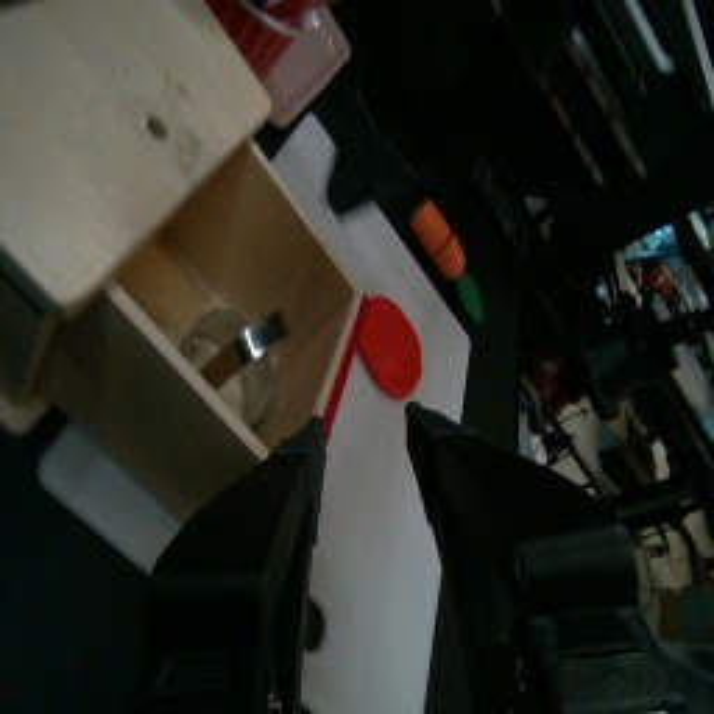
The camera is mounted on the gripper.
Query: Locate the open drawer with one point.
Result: (168, 302)
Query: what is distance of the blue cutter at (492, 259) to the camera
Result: No blue cutter visible
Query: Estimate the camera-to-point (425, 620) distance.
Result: ~13.4 in
